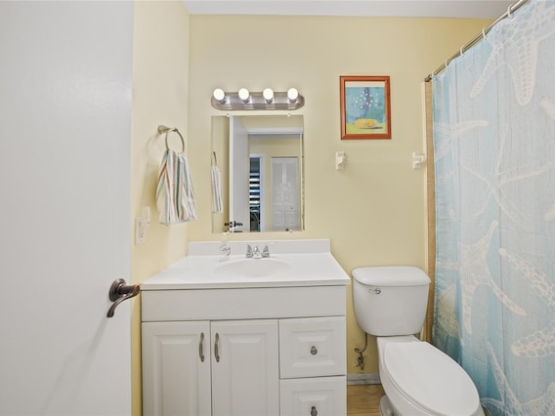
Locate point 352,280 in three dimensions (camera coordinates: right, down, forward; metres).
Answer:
(0.48, 0.47, 1.61)

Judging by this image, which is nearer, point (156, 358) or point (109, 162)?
point (109, 162)

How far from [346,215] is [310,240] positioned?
296mm

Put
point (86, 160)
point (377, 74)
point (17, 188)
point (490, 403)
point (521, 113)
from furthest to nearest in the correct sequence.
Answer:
point (377, 74), point (490, 403), point (521, 113), point (86, 160), point (17, 188)

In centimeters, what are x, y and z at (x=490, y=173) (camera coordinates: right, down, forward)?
(99, -16, 114)

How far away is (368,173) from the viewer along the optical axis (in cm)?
167

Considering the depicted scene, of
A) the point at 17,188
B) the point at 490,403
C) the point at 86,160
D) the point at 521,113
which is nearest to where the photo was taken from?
the point at 17,188

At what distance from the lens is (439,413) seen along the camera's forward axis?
916mm

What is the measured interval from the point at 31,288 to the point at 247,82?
1574 millimetres

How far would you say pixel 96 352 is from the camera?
0.61 m

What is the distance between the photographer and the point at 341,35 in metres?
1.67

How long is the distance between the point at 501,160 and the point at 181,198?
1.48m

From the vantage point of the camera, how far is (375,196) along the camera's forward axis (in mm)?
1671

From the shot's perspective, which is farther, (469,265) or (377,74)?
(377,74)

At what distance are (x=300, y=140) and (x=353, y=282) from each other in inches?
38.5

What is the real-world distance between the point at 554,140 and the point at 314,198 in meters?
1.12

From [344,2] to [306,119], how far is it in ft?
2.41

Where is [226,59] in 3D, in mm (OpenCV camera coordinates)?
(-332, -974, 1687)

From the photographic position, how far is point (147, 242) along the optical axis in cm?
119

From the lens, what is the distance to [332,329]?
1.10m

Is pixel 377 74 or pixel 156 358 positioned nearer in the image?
pixel 156 358

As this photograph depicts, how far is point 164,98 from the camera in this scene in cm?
136

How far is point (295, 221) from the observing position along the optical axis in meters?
1.70
